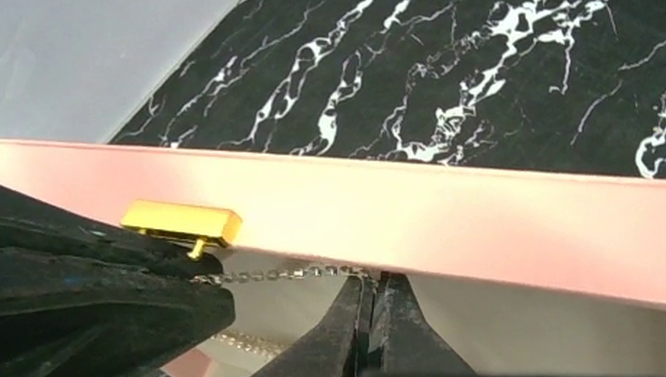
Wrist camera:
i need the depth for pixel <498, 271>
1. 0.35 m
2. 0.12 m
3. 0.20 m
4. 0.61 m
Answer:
2
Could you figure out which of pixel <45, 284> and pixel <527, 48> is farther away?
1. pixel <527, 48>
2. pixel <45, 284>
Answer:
1
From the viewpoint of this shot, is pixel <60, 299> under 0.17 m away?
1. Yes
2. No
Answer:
1
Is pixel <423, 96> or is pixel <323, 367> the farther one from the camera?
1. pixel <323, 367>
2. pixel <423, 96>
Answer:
2
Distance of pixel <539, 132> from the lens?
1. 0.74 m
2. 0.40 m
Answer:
2
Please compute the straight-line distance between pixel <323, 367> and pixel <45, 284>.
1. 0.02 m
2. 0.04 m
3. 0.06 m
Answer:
3
